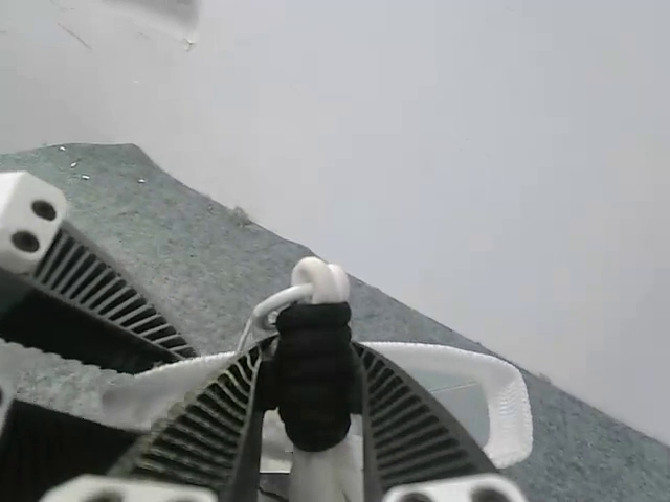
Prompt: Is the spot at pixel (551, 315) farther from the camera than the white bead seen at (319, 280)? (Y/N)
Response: Y

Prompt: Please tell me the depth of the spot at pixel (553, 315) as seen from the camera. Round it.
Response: 44 centimeters

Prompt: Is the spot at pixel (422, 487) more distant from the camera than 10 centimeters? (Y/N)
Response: N

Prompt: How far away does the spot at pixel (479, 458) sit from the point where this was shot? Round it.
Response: 8 centimeters

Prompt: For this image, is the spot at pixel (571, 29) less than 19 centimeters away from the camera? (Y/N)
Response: N

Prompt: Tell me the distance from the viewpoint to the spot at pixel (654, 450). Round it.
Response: 40 centimeters

